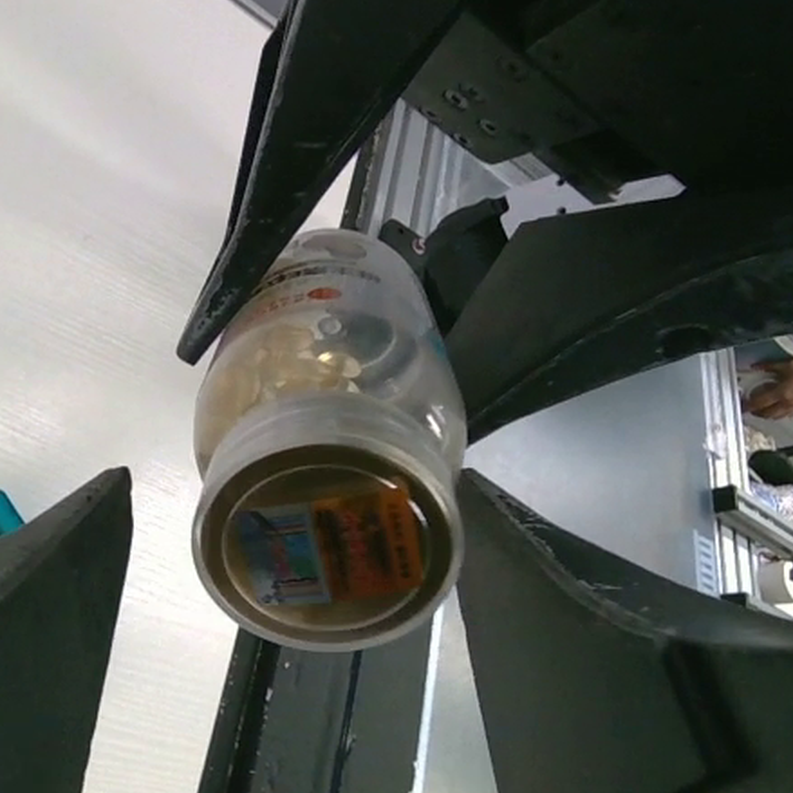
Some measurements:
Q: From the tips of the fingers, how far is it to the orange sticker @ (367, 533)?
a) 10 cm
b) 23 cm
c) 2 cm
d) 5 cm
A: d)
